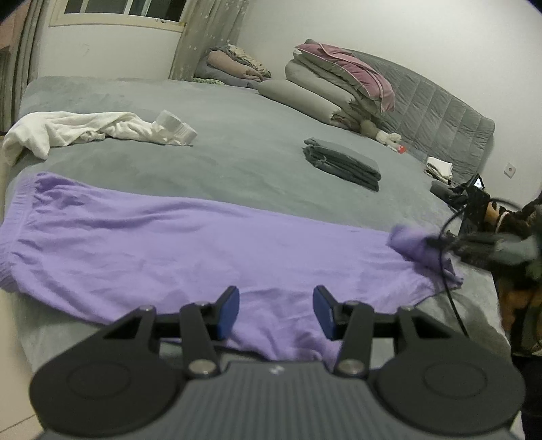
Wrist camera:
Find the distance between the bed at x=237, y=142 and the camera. Approx. 51.2 cm.
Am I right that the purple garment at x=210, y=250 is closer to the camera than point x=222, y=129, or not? Yep.
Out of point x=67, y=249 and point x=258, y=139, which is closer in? Point x=67, y=249.
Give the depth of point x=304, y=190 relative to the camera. Approx. 41.5 cm.
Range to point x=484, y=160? Approx. 145.9 cm.
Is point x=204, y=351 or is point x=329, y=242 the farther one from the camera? Point x=329, y=242.
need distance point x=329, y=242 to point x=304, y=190 Approx. 15.6 cm.
